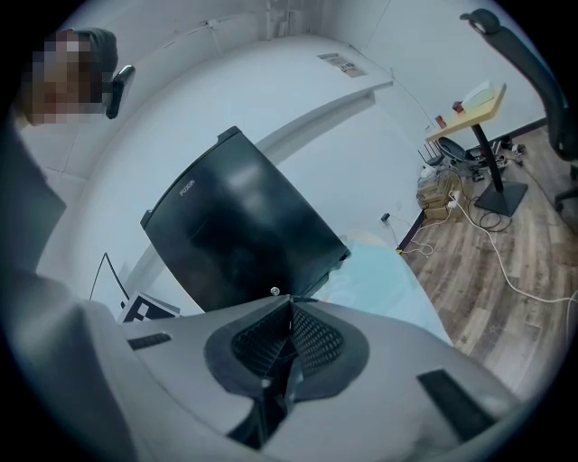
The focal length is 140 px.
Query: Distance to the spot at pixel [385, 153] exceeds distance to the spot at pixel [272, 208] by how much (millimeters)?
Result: 778 mm.
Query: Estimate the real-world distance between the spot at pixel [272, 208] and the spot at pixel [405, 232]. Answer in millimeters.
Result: 1410 mm.
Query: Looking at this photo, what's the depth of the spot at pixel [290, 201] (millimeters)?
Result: 318 mm.
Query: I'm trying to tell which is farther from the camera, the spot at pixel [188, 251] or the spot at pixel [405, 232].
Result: The spot at pixel [405, 232].
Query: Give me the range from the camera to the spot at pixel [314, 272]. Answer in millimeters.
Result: 321 mm.
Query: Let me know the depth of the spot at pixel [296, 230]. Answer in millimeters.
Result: 318 mm.
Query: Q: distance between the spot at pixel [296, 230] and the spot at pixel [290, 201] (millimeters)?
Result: 70 mm.
